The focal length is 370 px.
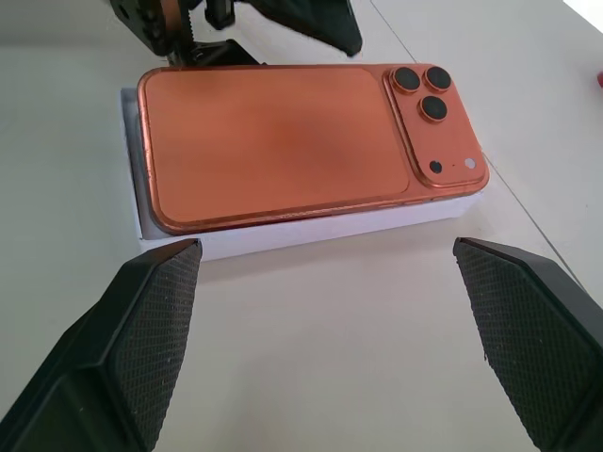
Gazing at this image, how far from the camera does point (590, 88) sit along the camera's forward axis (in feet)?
1.260

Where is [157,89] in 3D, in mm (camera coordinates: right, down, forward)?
(-60, -59, 160)

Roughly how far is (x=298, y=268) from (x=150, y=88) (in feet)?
0.342

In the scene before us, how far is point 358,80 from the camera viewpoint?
0.657ft

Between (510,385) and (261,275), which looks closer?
(510,385)

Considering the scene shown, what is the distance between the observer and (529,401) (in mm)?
69

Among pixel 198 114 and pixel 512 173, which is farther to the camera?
pixel 512 173

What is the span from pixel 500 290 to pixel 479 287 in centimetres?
1.0

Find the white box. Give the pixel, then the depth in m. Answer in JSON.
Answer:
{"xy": [283, 231], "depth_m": 0.163}

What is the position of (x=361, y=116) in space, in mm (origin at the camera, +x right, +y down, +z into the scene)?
(33, -56, 191)

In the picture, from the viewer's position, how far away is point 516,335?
7.2 centimetres

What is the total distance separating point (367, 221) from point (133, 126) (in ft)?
0.391

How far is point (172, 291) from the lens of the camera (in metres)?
0.079

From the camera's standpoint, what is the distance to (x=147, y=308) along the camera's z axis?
0.067 m

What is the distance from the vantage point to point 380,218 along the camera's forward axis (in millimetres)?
187

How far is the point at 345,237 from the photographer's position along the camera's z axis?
19.6 centimetres

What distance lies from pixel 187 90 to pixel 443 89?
14.1cm

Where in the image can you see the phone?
[302,141]

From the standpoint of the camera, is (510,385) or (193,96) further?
(193,96)
